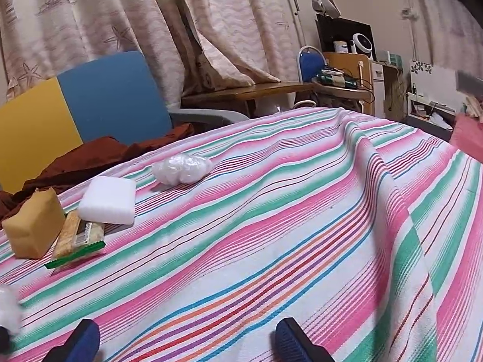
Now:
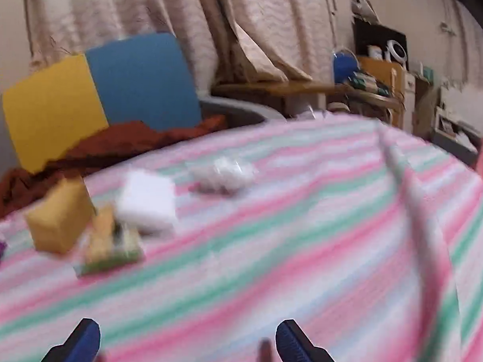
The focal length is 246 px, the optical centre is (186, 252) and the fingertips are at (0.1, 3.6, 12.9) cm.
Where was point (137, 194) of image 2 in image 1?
[98, 194]
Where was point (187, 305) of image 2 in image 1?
[140, 281]
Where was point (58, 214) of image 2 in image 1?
[31, 220]
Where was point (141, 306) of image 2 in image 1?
[102, 288]
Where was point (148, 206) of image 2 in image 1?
[108, 203]
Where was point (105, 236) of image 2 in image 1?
[72, 235]
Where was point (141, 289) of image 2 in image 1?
[102, 274]
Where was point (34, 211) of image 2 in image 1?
[10, 220]
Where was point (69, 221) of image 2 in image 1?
[41, 226]
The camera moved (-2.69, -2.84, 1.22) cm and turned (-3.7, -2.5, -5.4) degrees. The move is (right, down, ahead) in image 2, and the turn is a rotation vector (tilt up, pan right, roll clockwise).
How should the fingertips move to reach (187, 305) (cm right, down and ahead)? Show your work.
Same point in image 1: (140, 281)
Lens distortion: small
Without the rotation = (140, 281) rotated by (3.7, 2.5, 5.4) degrees = (149, 261)
Shift in y = 261 - 305 = -44 px
Pixels from centre = 261 - 252 = 9 px
Depth = (focal length * move down - pixels from centre * move ahead) / shift = (246 * (-2.84) - 9 * 1.22) / (-44) = (-698.64 - 10.98) / (-44) = -709.62 / (-44) = 16.1 cm
Right of the camera = (x - centre x) * depth / focal length = (187 - 186) * 16.1 / 246 = 0.1 cm
Down from the camera = (y - centre y) * depth / focal length = (305 - 252) * 16.1 / 246 = 3.5 cm
Offset = (right, down, depth) - fingertips = (0.1, 3.5, 16.1) - (0.1, 3.6, 12.9) = (0.0, -0.1, 3.2) cm
If I closed now, would that point be between the fingertips? no
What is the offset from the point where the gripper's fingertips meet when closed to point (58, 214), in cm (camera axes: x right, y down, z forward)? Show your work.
Same point in image 1: (31, 220)
Lens distortion: too large to triangulate
Estimated depth: about 22.1 cm
Right of the camera: about -12.8 cm
Down from the camera: about -3.8 cm
Offset = (right, down, depth) - fingertips = (-12.8, -3.8, 22.1) - (0.1, 3.6, 12.9) = (-12.9, -7.4, 9.2) cm
If I closed now, would that point be between the fingertips? no
